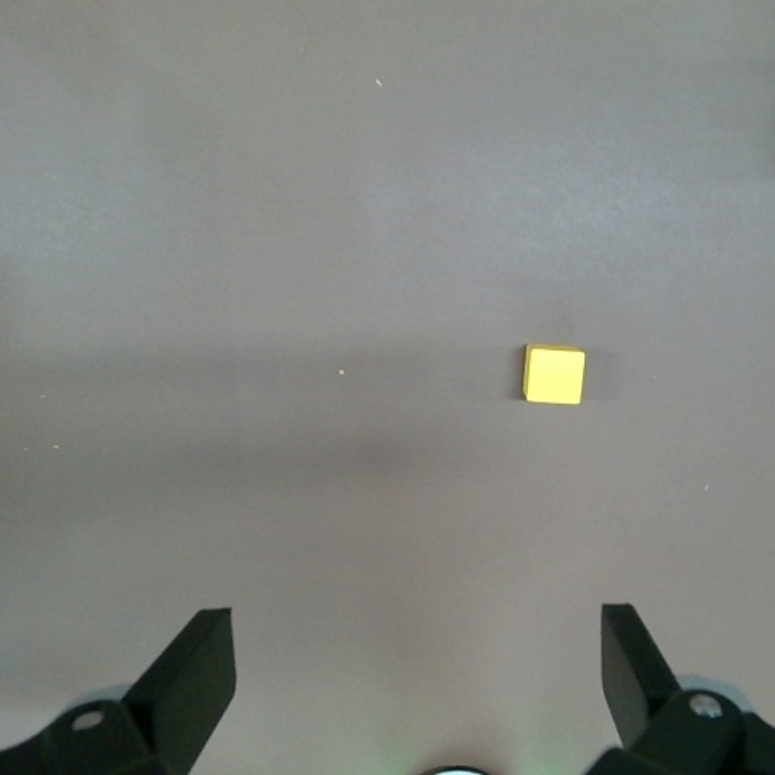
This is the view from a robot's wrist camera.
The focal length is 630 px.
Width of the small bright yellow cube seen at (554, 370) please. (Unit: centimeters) 5.3 centimeters.
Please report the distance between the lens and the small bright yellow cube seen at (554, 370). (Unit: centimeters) 57.5 centimeters.
